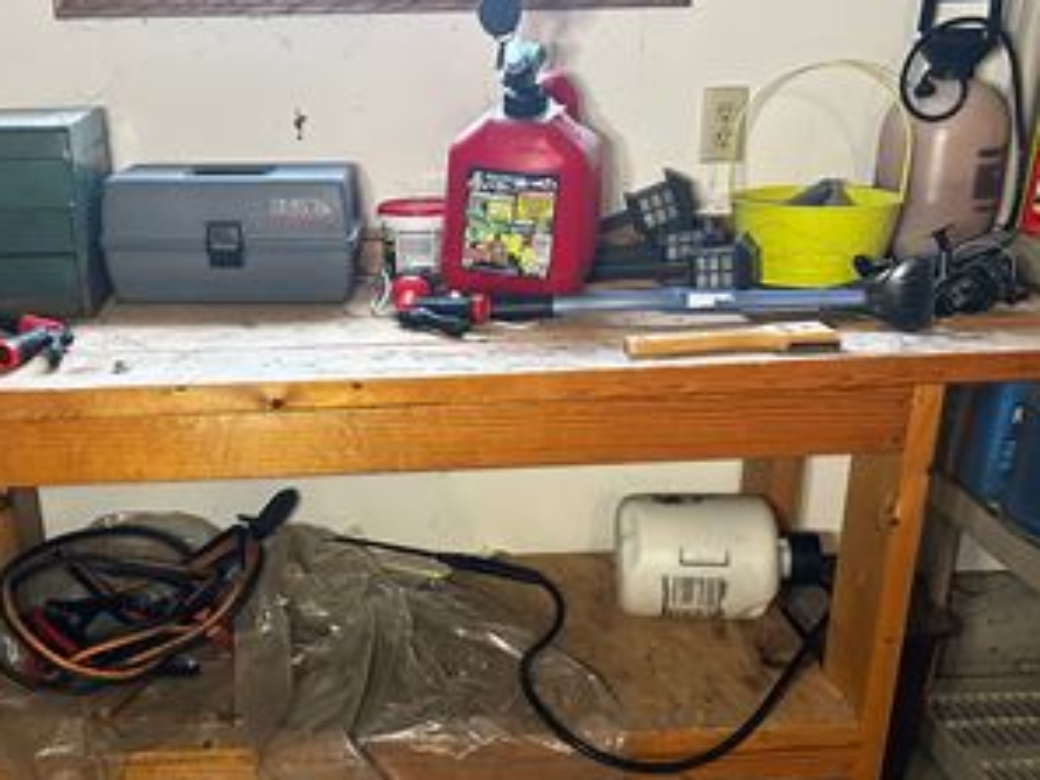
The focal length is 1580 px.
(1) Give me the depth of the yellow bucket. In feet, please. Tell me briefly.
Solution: From the viewpoint of this photo, the yellow bucket is 6.4 feet away.
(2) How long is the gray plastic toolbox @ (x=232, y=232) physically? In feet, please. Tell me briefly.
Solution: The estimate for the length of the gray plastic toolbox @ (x=232, y=232) is 1.1 feet.
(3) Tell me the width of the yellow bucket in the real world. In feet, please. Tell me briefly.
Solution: The yellow bucket has a width of 0.7 feet.
